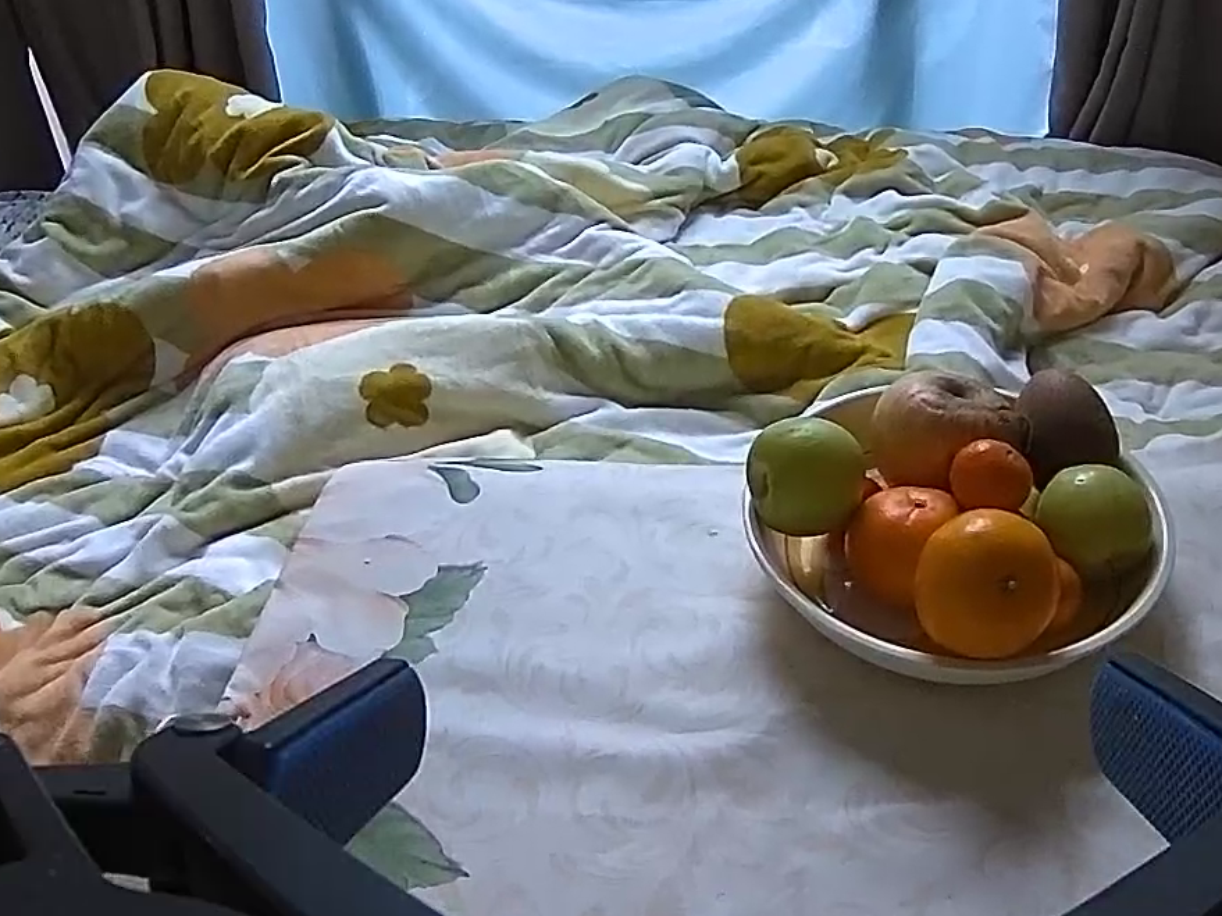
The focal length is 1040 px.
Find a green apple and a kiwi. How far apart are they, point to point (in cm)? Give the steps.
Green apple: pixel (805, 467), depth ≈ 43.2 cm
Kiwi: pixel (1068, 423), depth ≈ 47.1 cm
Offset across the image ≈ 12.7 cm
Depth offset = 47.1 - 43.2 = 3.9 cm
Total distance = √(offset across the image² + depth offset²) = √(12.7² + 3.9²) = 13.3 cm
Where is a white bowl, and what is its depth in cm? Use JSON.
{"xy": [790, 562], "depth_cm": 45.7}
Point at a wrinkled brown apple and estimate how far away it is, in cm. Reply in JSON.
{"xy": [929, 417], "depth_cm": 46.0}
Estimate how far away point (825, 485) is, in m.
0.43
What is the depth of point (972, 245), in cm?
102.5
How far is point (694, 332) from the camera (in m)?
0.90
